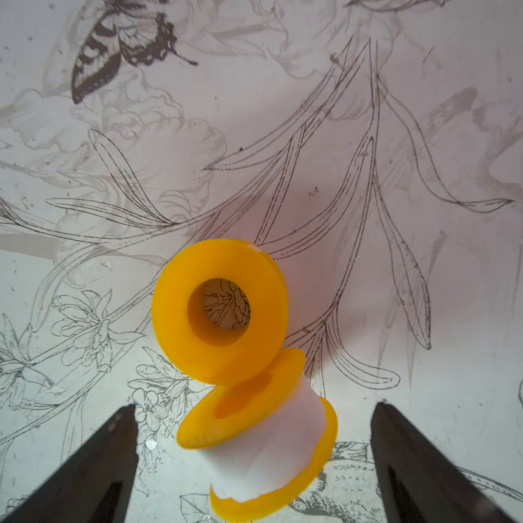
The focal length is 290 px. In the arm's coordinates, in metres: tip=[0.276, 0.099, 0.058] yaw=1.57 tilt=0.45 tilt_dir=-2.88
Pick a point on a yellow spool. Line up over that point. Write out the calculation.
Yellow spool: pixel (219, 356)
Where the gripper would land: (256, 424)
Gap right in the picture ≈ -0.019 m
Gap up in the picture ≈ 0.010 m
Picture right, in the arm's axes = (cos(yaw), sin(yaw)) = (cos(1.57), sin(1.57)) = (0.001, 1.000)
Picture up, in the arm's axes = (-sin(yaw), cos(yaw)) = (-1.000, 0.001)
Move = gap right × picture right + gap up × picture up = -0.019 × (0.001, 1.000) + 0.010 × (-1.000, 0.001) = (-0.010, -0.019) m
Goal = tip + move = (0.276, 0.099) + (-0.010, -0.019) = (0.266, 0.080) m
Distance to move = √((-0.010)² + (-0.019)²) = 0.021 m
Already lined up (within 0.02 m)? 0.021 ≥ 0.02, so no
